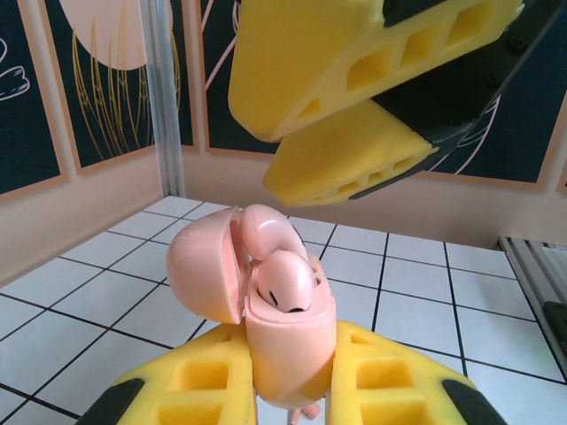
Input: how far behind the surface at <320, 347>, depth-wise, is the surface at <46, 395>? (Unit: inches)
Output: 10.4 inches.
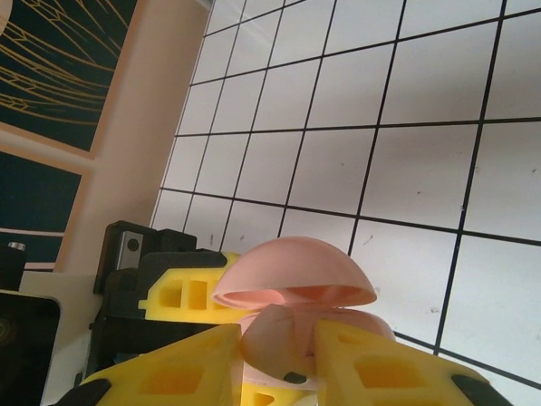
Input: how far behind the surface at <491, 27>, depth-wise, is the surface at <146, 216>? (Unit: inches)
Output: 13.5 inches.
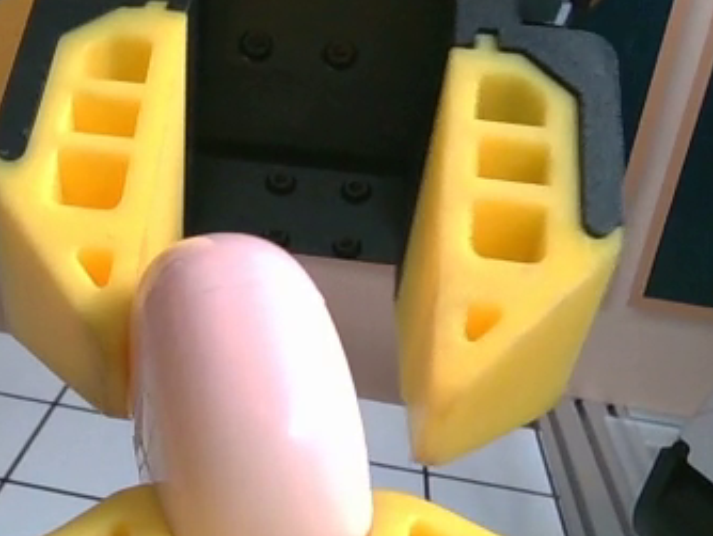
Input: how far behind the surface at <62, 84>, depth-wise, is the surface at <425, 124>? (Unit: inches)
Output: 1.7 inches.
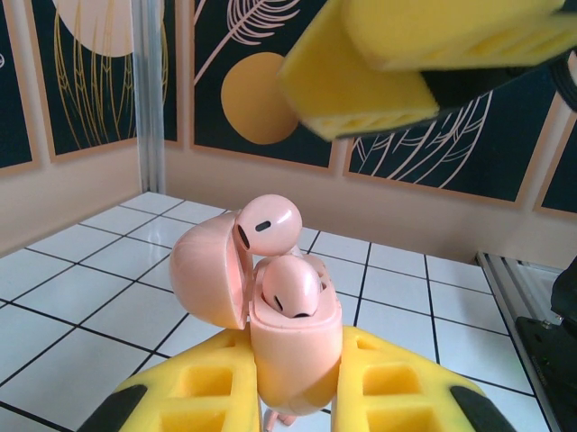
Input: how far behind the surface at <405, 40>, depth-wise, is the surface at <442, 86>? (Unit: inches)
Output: 2.4 inches.
